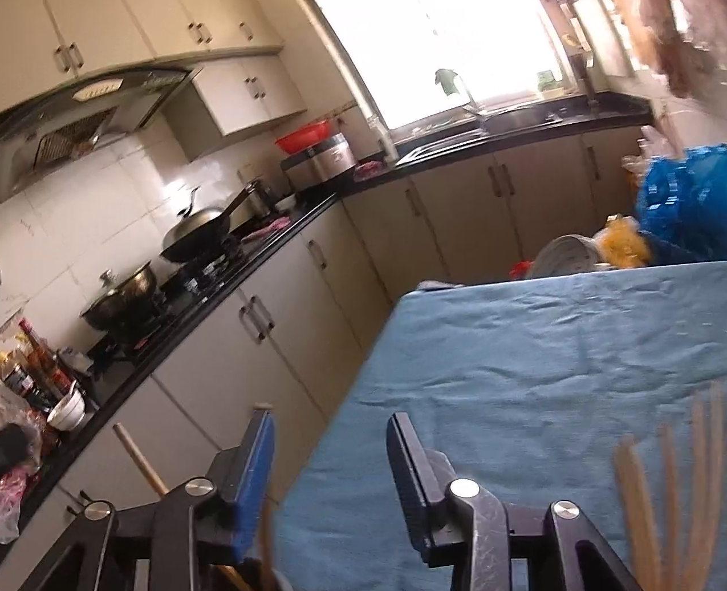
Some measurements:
From where this photo was taken, how far away is pixel 605,222? -> Approximately 1.135 metres.
From where this photo was taken, how far away is pixel 231,377? -> Approximately 0.979 metres.
From where this photo was taken, how far away is pixel 473,250? -> Approximately 1.494 metres.
From where this photo was taken, how far away is pixel 71,107? -> Approximately 0.659 metres.
From where this photo was taken, how far away is pixel 458,127? -> Approximately 1.668 metres.
From where this photo was taken, how far away is pixel 132,492? -> Approximately 0.632 metres.
